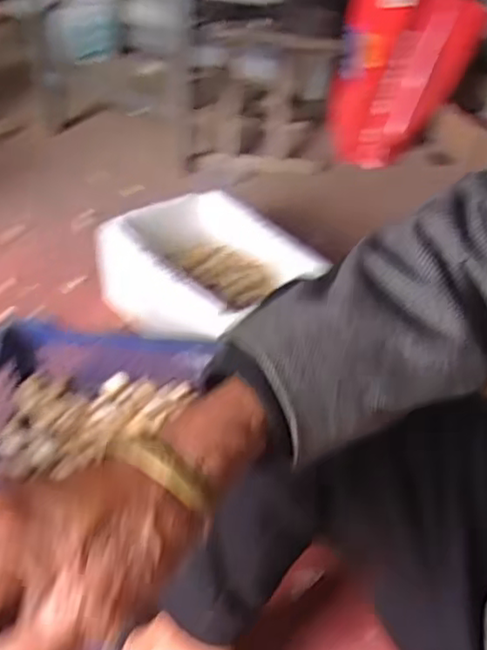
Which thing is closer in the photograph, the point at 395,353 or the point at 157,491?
the point at 157,491

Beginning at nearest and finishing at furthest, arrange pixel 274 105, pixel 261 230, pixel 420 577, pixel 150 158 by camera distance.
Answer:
pixel 420 577 < pixel 261 230 < pixel 150 158 < pixel 274 105

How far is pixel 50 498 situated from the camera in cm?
24.7

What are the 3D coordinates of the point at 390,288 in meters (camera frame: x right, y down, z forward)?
(0.070, -0.017, 0.325)

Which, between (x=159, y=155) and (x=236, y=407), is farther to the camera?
(x=159, y=155)

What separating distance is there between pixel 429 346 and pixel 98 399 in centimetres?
66.2

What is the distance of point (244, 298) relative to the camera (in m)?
1.114

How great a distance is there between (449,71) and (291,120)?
1.413ft

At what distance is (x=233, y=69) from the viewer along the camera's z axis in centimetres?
217.3

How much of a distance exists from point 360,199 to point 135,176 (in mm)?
540

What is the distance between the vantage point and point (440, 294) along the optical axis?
0.322 meters

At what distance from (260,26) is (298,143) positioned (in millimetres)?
411

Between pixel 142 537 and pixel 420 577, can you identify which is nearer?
pixel 142 537

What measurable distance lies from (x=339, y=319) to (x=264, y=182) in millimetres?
1375

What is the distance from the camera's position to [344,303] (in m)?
0.310

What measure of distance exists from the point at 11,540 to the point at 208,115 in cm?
168.4

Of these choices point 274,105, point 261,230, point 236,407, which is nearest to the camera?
point 236,407

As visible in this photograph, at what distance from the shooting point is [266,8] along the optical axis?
1693mm

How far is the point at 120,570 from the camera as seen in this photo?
0.244 metres

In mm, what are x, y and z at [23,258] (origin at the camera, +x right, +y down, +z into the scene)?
(-415, -125, 1321)

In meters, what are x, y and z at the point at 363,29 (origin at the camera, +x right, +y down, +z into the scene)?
(0.281, -0.689, 1.637)

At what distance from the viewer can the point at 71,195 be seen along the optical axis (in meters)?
1.648

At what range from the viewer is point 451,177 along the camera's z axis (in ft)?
5.643
